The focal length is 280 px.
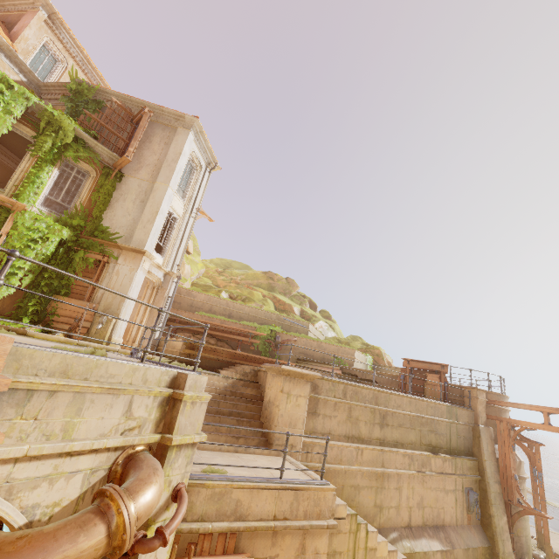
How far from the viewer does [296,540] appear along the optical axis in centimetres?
600

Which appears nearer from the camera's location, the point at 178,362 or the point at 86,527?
the point at 86,527

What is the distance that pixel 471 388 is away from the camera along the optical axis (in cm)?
1439

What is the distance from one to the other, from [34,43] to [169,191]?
11.3 metres

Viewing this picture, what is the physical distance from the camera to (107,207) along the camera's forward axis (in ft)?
45.3

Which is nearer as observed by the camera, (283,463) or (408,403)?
(283,463)

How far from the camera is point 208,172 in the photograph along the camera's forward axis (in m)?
18.7

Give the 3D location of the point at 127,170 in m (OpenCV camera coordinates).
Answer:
(-7.93, -5.69, 14.62)

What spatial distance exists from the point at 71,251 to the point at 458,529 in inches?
802

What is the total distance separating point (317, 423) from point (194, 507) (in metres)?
5.62

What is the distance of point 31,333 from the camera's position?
30.7ft

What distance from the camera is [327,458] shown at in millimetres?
9656

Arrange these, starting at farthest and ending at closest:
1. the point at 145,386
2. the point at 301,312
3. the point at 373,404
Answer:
the point at 301,312
the point at 373,404
the point at 145,386

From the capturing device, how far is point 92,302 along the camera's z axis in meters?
12.4

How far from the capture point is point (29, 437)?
10.3ft

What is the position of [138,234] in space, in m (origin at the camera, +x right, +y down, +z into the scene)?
(-6.85, -2.18, 13.57)

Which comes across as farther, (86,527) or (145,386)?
(145,386)

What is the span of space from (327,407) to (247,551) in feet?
17.7

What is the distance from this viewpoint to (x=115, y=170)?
13.9 meters

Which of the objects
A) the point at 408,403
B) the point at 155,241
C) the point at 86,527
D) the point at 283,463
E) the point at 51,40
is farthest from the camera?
the point at 51,40

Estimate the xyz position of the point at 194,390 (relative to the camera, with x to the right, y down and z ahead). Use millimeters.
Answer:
(-1571, 2054, 5156)

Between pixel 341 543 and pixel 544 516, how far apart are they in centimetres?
1128

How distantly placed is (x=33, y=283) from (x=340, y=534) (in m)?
14.0
